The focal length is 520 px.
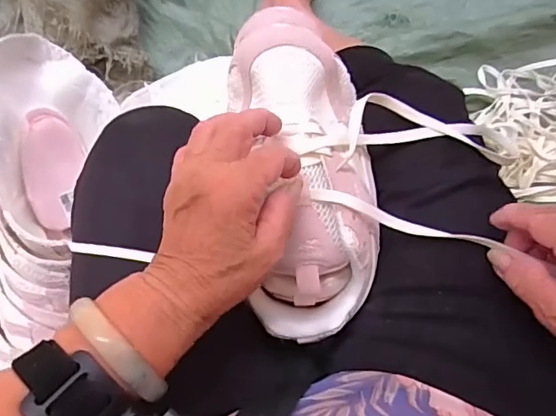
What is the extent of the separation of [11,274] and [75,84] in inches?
7.59

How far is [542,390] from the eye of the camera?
349 mm

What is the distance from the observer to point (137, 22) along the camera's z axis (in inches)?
28.73

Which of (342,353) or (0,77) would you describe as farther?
(0,77)

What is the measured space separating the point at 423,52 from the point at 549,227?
0.448m

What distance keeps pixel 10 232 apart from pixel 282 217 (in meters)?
0.284

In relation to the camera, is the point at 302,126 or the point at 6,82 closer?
the point at 302,126

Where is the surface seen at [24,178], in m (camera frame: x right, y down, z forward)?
(-0.235, -0.028, 0.490)

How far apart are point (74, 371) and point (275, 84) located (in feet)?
0.726

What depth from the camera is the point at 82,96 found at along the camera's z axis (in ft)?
1.715

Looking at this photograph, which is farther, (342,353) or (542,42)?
(542,42)

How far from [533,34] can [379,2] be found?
0.692 ft

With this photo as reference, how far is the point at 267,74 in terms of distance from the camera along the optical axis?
363 mm

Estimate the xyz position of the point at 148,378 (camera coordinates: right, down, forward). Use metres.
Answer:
(-0.063, 0.084, 0.256)

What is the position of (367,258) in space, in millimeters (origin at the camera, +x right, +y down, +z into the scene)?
(61, 34, 355)

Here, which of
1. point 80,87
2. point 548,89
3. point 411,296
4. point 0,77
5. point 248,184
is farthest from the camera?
point 548,89

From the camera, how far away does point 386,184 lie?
0.388m

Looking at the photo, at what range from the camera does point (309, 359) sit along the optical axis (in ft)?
1.303

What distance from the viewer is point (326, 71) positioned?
0.367 m

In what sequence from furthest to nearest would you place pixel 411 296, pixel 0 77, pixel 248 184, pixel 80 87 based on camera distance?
pixel 80 87, pixel 0 77, pixel 411 296, pixel 248 184

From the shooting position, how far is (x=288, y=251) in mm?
347

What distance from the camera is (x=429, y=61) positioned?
27.77 inches

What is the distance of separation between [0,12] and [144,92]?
9.86 inches
